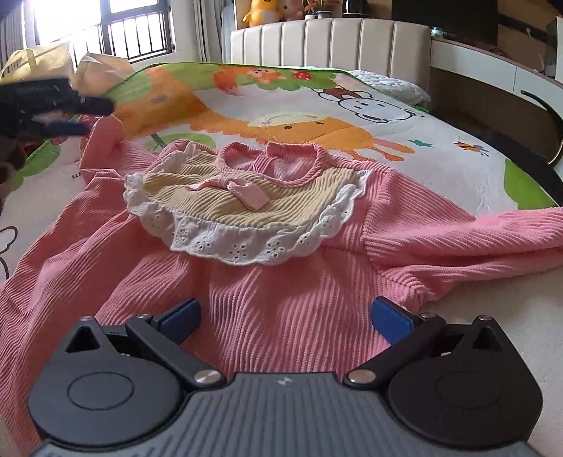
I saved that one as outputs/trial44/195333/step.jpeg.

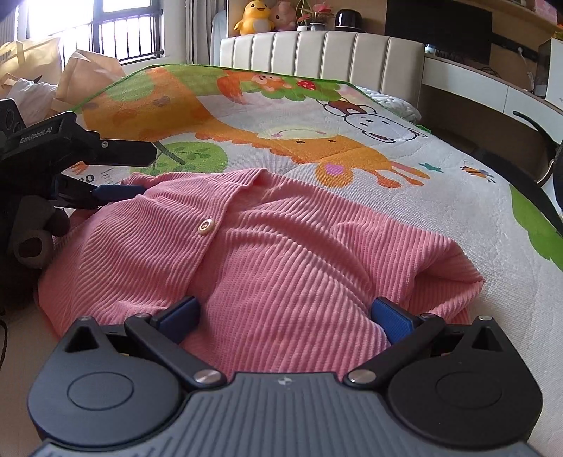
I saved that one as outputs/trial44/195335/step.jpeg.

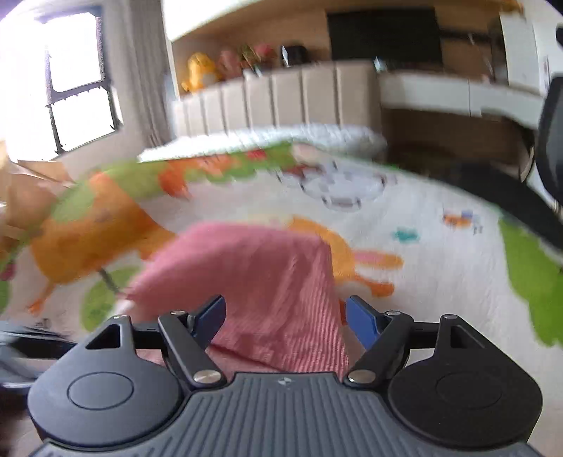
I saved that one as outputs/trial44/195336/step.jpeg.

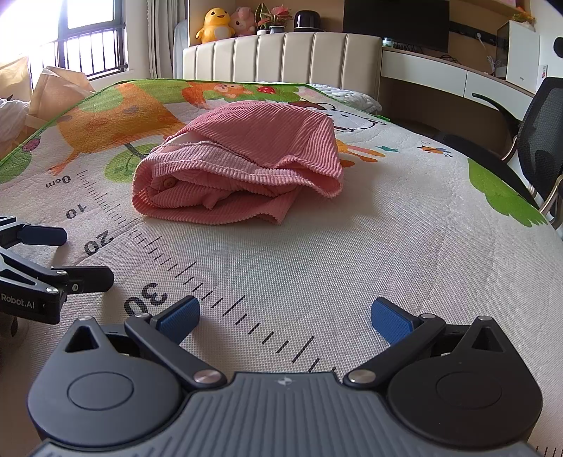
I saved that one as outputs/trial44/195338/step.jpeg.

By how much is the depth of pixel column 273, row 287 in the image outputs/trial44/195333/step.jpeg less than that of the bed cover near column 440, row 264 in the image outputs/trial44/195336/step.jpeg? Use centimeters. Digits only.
12.6
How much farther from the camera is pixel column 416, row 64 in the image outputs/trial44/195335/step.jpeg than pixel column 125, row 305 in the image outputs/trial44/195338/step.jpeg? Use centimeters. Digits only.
79.2
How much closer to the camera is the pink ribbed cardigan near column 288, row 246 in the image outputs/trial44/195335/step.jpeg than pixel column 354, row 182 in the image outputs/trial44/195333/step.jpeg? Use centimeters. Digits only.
8.2
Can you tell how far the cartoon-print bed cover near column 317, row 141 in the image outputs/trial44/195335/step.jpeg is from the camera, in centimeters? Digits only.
37.7
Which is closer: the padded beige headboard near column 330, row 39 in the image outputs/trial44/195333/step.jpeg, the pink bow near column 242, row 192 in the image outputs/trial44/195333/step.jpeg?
pink bow
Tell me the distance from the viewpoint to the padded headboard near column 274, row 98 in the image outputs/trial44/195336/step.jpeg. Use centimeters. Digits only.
133.4
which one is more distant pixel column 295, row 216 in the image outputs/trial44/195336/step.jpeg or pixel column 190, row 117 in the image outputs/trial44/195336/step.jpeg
pixel column 190, row 117 in the image outputs/trial44/195336/step.jpeg
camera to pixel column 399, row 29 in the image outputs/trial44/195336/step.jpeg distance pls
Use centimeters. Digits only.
110.9
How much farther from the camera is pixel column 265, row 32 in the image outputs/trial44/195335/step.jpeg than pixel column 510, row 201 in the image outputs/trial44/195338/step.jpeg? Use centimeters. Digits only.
137.8
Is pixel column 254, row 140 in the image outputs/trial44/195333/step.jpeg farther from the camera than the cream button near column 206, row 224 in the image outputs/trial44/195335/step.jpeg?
Yes
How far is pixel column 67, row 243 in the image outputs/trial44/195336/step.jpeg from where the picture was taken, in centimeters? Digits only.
31.7
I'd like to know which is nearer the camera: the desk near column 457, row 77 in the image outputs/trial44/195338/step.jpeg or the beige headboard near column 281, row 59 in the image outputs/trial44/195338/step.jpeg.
desk
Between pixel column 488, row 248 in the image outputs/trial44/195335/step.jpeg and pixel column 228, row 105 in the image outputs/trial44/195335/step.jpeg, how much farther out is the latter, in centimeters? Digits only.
23.8
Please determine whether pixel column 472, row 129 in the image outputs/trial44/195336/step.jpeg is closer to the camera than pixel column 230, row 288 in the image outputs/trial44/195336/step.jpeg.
No
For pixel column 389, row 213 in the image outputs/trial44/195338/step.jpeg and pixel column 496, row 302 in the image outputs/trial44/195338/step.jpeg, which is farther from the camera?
pixel column 389, row 213 in the image outputs/trial44/195338/step.jpeg
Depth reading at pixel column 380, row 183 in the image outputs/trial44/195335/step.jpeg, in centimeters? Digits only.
28.0
